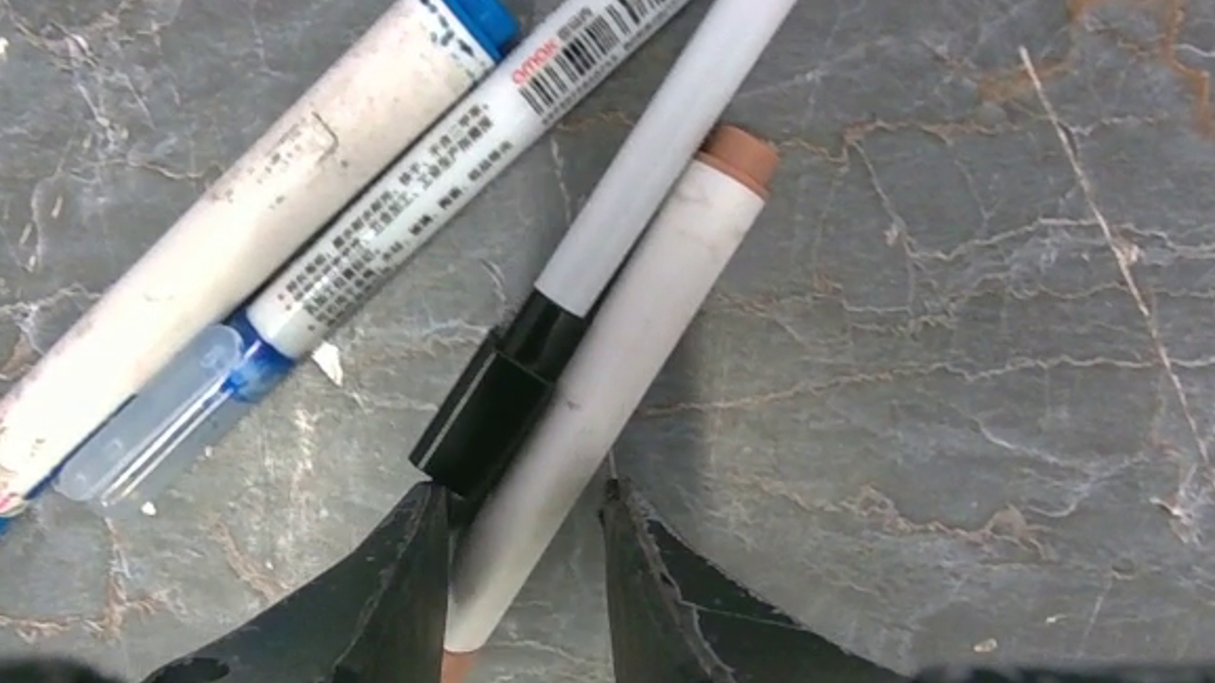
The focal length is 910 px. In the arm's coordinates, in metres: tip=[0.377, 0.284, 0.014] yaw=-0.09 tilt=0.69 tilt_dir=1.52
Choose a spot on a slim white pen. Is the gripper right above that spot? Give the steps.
Slim white pen: at (711, 209)
Going straight down, the gripper lands at: (528, 498)
Gap right in the picture: about 0.028 m
Gap up in the picture: about 0.047 m
Picture right, in the arm's axes = (cos(yaw), sin(yaw)) = (cos(-0.09), sin(-0.09)) = (0.996, -0.090)
Picture up, in the arm's axes = (-sin(yaw), cos(yaw)) = (0.090, 0.996)
Move = gap right * picture right + gap up * picture up = 0.028 * (0.996, -0.090) + 0.047 * (0.090, 0.996) = (0.032, 0.044) m
New position = tip + move = (0.377, 0.284) + (0.032, 0.044) = (0.409, 0.328) m
Distance to move = sqrt(0.032^2 + 0.044^2) = 0.054 m
Lined up (within 0.02 m)? 0.054 >= 0.02, so no
